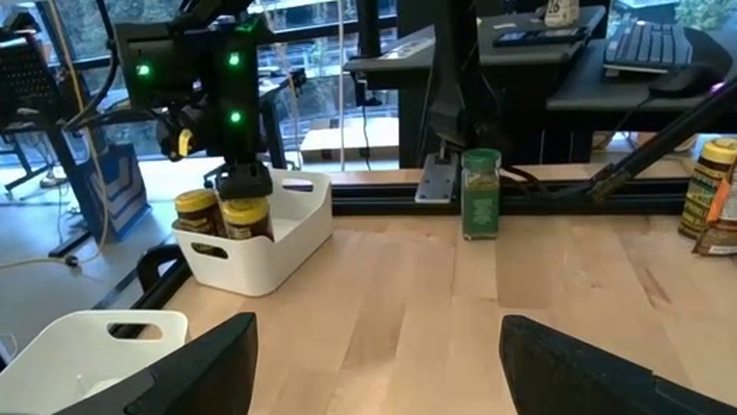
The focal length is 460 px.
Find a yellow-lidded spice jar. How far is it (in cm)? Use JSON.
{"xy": [247, 211], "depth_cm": 49.5}
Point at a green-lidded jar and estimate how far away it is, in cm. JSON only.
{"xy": [479, 158], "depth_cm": 55.3}
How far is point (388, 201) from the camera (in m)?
0.67
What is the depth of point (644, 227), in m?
0.55
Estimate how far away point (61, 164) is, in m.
2.57
